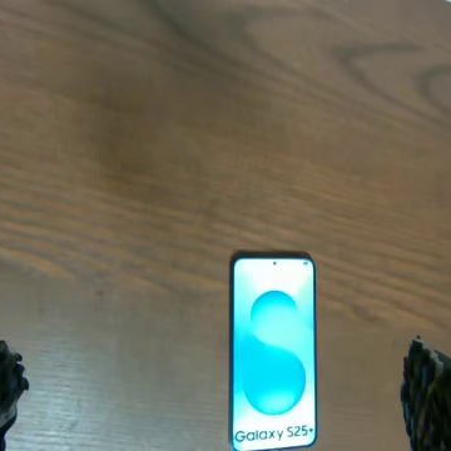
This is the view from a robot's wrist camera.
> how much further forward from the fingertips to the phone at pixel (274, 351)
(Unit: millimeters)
Something like 188 millimeters.
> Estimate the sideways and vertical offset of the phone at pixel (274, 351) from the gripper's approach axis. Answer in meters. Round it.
Move the gripper 0.05 meters right and 0.17 meters down.
